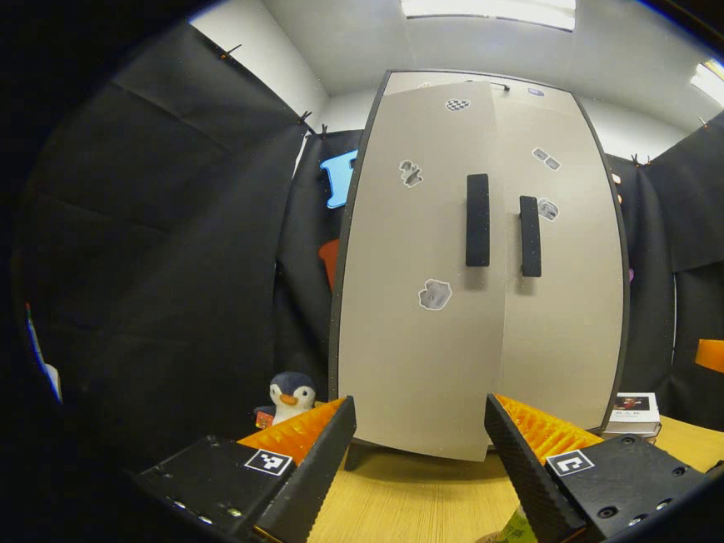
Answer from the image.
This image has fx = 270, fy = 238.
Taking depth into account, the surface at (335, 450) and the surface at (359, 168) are 48.0 centimeters apart.
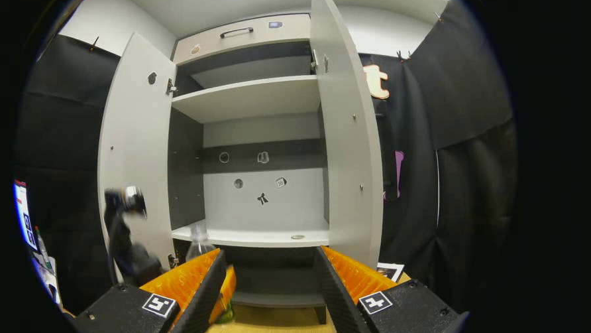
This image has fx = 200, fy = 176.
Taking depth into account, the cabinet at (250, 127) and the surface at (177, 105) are 31.9 centimeters apart.
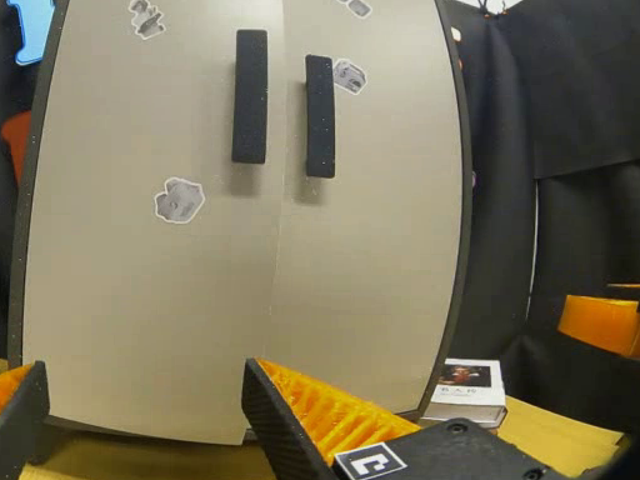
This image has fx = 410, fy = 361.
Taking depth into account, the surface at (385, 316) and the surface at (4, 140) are 93.9 centimeters apart.
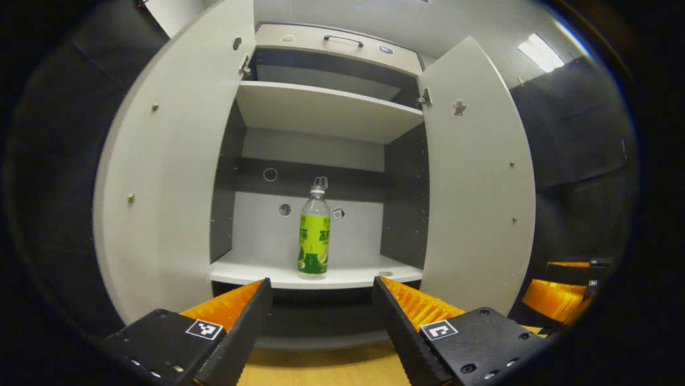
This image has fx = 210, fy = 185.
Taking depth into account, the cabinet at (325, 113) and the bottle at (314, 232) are 32.8 centimeters apart.
